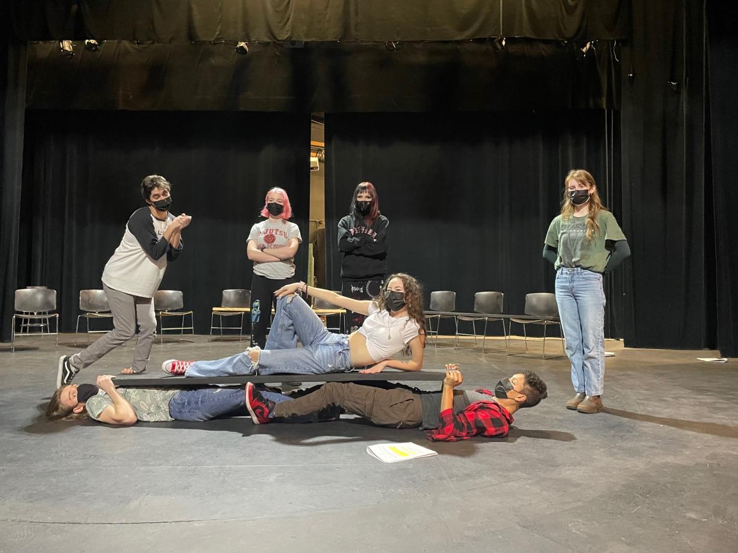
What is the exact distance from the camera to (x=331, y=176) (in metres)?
9.34

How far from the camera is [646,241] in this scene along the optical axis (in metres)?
7.37

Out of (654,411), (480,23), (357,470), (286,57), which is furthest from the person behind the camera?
(286,57)

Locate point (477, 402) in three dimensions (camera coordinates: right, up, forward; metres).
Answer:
(0.58, -0.67, 3.15)

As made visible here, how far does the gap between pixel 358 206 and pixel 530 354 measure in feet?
11.7

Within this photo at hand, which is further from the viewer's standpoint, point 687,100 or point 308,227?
point 308,227

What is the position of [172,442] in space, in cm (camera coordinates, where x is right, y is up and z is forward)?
(-96, -82, 291)

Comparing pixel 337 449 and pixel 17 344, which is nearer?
pixel 337 449

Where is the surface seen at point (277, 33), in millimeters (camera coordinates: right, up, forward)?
(-1102, 2916, 7109)

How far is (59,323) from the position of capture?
909cm

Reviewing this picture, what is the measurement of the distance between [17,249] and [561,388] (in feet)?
23.1

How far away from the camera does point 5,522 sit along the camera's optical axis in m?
1.92

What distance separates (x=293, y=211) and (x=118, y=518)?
7504 mm

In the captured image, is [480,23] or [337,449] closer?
[337,449]

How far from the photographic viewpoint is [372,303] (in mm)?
3369

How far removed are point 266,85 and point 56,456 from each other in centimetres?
687

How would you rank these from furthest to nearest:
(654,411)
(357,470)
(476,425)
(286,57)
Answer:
(286,57) > (654,411) > (476,425) > (357,470)

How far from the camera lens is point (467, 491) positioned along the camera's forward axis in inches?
88.8

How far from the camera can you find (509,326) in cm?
864

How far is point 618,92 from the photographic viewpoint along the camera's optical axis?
8.38m

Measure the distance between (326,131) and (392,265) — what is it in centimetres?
236

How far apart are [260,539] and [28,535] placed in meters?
0.72

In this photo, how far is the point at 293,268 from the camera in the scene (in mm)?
4105
